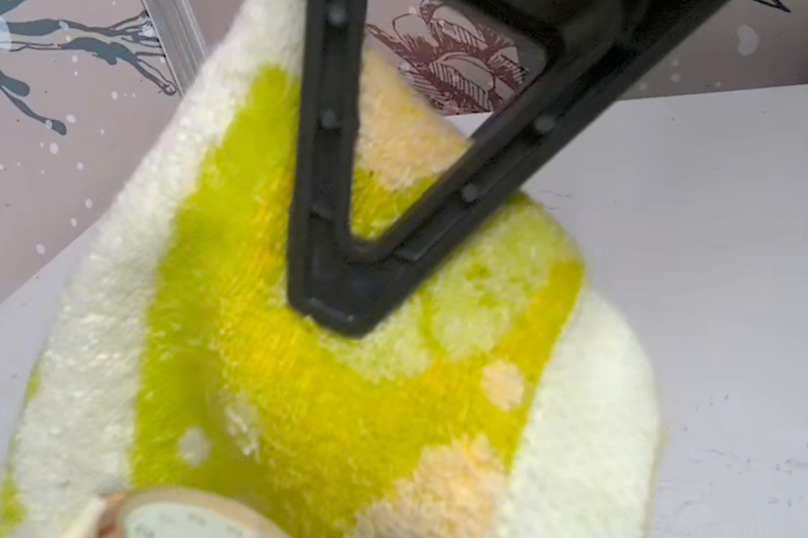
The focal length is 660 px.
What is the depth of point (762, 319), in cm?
34.6
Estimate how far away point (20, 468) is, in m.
0.119
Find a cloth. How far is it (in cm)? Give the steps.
Location: (448, 446)
Endpoints: (68, 284), (645, 523)
Size in pixels = √((645 - 68)² + (523 - 284)²) = 625 px
Physical size ≈ 10.1 cm
Distance from the camera = focal length · physical size / size in pixels = 660 · 10.1 / 625 = 10.7 cm
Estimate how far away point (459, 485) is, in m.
0.100
